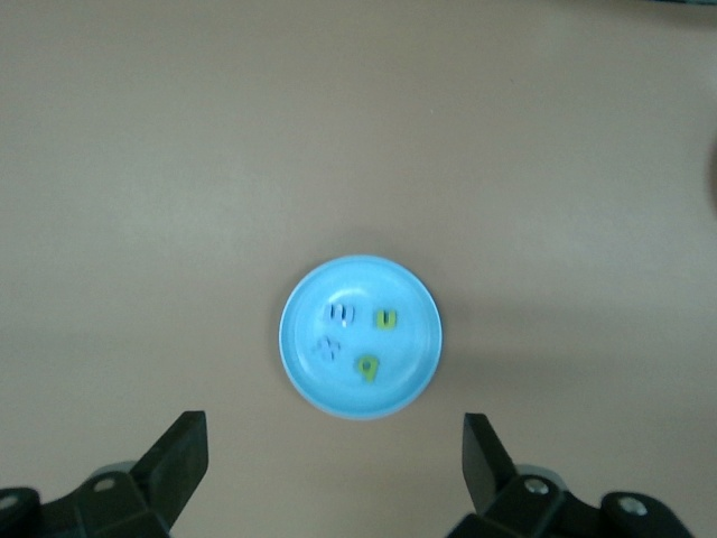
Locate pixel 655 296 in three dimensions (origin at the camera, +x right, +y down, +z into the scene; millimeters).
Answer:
(390, 30, 571)

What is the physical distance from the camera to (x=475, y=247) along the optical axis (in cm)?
56.0

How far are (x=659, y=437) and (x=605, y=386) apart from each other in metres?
0.104

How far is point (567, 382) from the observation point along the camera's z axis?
0.571 metres

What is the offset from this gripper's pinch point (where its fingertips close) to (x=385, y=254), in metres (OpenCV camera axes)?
(0.041, -0.086, 0.391)

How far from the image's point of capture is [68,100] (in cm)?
53.2

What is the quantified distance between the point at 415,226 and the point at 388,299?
9.9cm

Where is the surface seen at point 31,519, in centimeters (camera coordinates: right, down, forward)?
(-7.4, 5.5, 9.7)

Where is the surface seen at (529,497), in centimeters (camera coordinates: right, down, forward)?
(3.9, 5.2, 10.1)

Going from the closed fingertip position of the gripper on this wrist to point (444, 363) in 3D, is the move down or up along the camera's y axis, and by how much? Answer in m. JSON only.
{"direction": "down", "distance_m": 0.054}

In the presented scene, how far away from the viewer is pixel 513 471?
0.117 meters

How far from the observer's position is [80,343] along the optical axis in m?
0.545

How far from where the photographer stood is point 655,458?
58.0cm

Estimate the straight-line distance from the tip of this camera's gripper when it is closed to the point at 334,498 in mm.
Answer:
464

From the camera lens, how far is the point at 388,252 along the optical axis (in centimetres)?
55.6

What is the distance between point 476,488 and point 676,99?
25.29 inches

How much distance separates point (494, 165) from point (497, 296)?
0.169 m

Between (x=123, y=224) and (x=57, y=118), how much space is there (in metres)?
0.153

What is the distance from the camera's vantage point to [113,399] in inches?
21.62

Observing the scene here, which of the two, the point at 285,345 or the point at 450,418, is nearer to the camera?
the point at 285,345

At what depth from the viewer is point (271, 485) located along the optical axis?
1.842ft

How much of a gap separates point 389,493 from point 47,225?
0.553m

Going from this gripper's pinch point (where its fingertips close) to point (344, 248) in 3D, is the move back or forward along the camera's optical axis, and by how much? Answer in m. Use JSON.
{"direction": "forward", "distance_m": 0.389}
